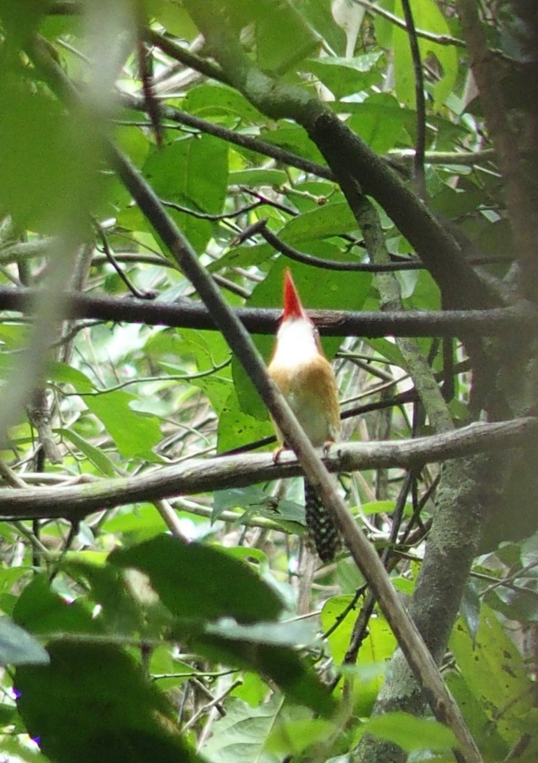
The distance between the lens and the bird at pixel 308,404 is 897 millimetres.
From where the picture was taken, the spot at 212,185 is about 703 millimetres away.
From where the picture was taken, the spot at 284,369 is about 900 millimetres away.
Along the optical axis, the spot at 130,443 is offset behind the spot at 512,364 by 114 millimetres.
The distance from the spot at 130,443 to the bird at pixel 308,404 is 158 millimetres.
